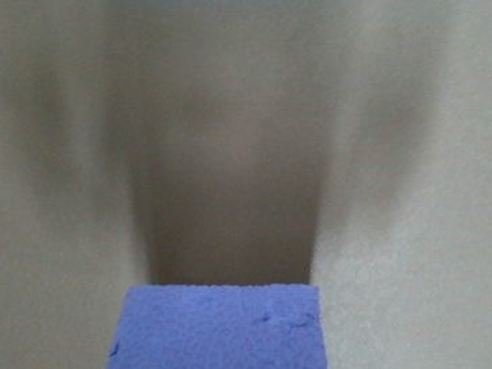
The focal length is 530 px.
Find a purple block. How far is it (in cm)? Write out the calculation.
Location: (207, 358)
Endpoints: (109, 361), (326, 361)
Apparent size = 326 - 109 = 217 px
Actual size ≈ 5.6 cm
Depth = focal length · actual size / apparent size = 530 · 5.6 / 217 = 13.7 cm
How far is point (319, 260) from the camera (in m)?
0.193
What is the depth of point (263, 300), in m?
0.157
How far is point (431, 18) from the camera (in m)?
0.159
